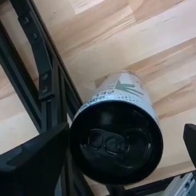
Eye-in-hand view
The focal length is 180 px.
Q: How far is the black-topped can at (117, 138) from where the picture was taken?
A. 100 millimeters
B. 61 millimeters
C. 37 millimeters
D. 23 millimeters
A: A
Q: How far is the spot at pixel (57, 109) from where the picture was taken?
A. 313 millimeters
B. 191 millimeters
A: B
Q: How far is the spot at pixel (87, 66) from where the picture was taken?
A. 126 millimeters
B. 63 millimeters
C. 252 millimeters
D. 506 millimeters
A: C
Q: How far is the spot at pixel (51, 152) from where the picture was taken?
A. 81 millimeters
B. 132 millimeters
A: A
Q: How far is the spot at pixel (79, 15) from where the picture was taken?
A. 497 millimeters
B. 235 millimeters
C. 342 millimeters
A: B
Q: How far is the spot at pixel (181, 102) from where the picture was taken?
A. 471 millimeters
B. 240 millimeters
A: B
